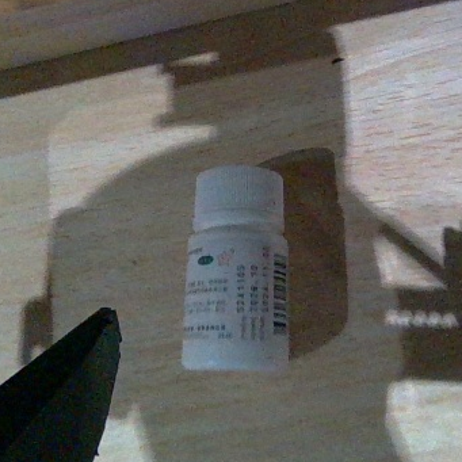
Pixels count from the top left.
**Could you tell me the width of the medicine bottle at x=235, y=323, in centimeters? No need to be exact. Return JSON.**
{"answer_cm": 3}

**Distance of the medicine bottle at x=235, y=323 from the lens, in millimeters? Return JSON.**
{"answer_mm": 146}

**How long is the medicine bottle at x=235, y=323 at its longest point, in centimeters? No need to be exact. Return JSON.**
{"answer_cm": 6}

